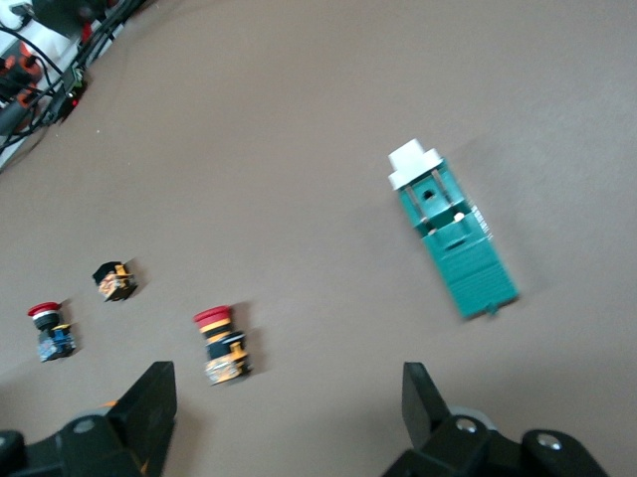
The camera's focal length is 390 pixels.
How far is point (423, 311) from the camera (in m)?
0.324
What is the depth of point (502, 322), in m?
0.295
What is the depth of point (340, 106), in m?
0.373
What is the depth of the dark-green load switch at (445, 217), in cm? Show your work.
Physical span ~ 13.8 cm
Edge pixels: (405, 144), (496, 309)
Span in the image = sqrt((496 - 405)**2 + (309 - 144)**2) = 188 px
Distance from the camera = focal length * physical span / span in the image = 390 * 13.8 / 188 = 28.6 cm
